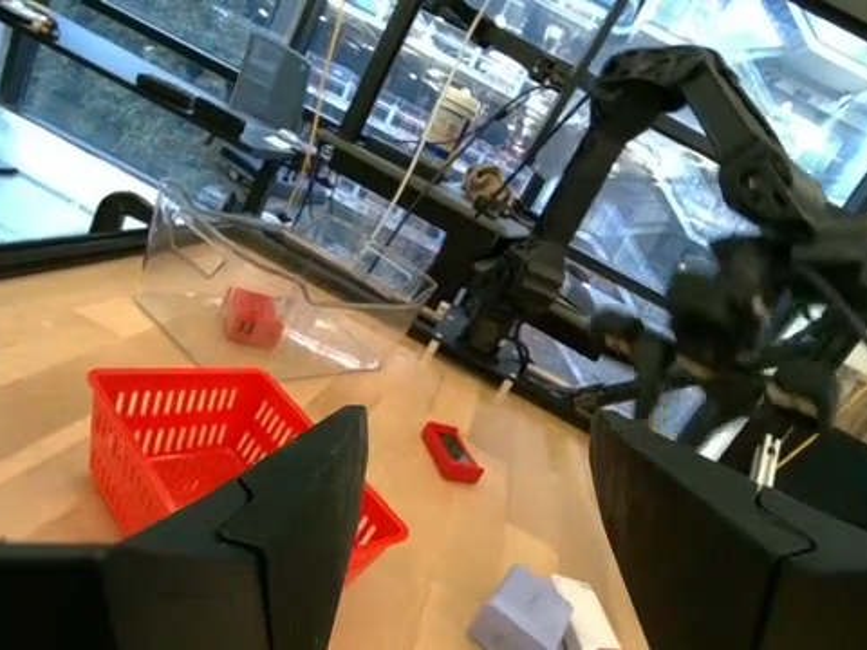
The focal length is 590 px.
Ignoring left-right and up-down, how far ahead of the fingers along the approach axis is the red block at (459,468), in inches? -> 13.0
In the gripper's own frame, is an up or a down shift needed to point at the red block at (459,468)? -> down
